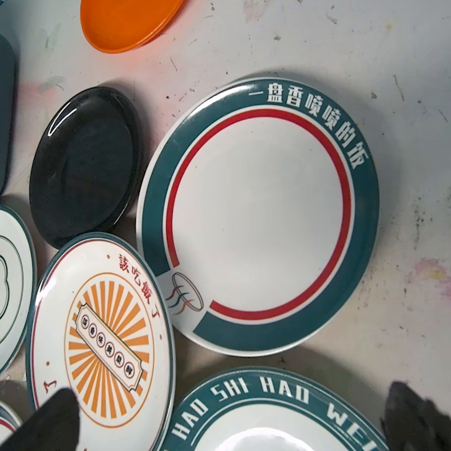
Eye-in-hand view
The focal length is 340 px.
If the black plate located at (84, 175) were pushed to the left in the image, would it end up nearer the photo's centre?
a. yes b. no
b.
If the cream plate located at (100, 349) were pushed a little toward the left edge of the frame, would it get farther from the centre?
a. no b. yes
b.
If the cream plate located at (100, 349) swapped spots with whatever lies at the centre of the frame, would the centre item head right or left?
a. right b. left
b.
